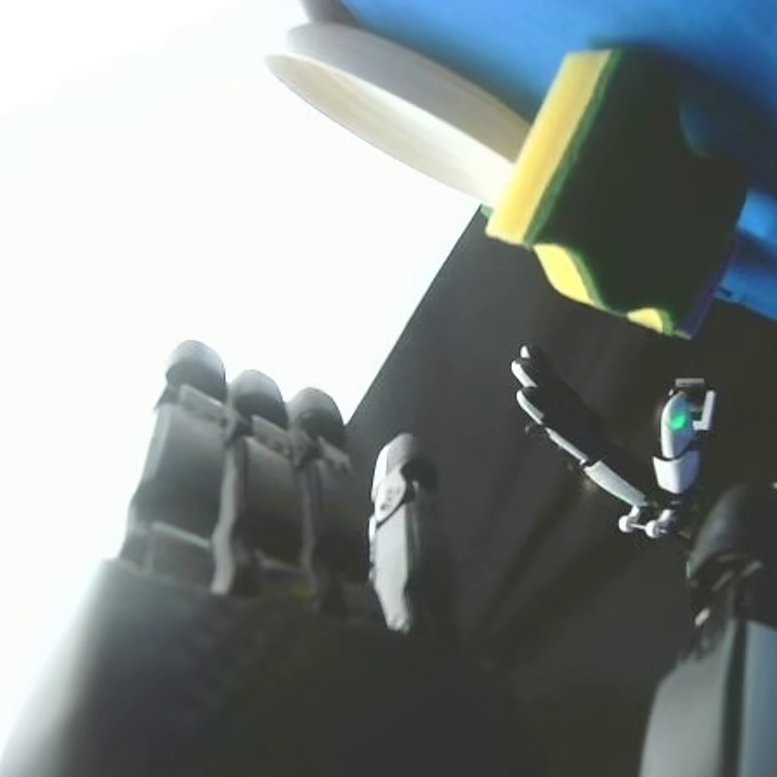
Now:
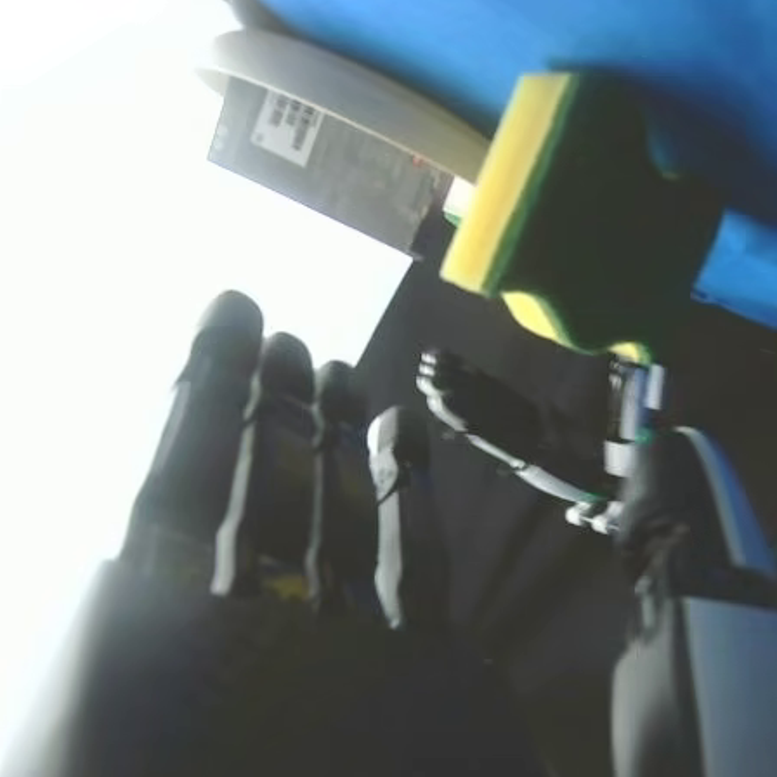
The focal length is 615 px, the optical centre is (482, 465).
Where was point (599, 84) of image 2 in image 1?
[637, 58]
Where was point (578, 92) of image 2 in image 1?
[618, 66]
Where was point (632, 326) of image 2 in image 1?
[658, 292]
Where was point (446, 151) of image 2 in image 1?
[493, 133]
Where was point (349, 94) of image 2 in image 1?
[407, 78]
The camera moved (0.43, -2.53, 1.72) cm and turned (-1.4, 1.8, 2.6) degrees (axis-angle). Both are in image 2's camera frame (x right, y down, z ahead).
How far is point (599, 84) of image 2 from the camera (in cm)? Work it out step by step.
Match in image 1: (637, 58)
Lens distortion: too large to triangulate
Depth ≈ 14.8 cm
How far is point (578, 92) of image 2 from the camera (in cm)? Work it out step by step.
Match in image 1: (618, 66)
Lens distortion: too large to triangulate
Depth ≈ 14.7 cm
